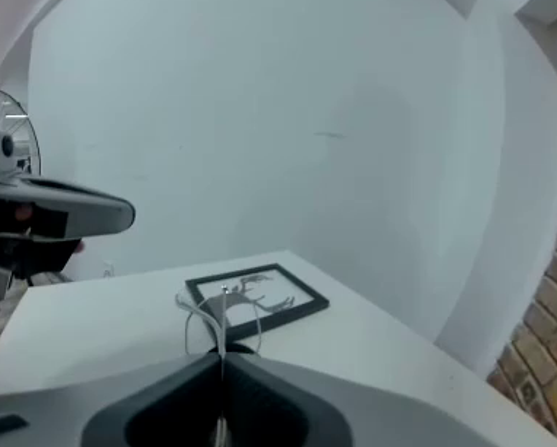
| the spot at (340,294)/the spot at (121,218) farther from lens | The spot at (340,294). |
| proximity winner the spot at (139,170) vs the spot at (363,211) | The spot at (363,211). |
| distance camera to the spot at (349,138) | 57.2 centimeters. |
| the spot at (410,199) depth value | 56.5 centimeters. |
| the spot at (171,50) camera depth | 61.5 centimeters. |
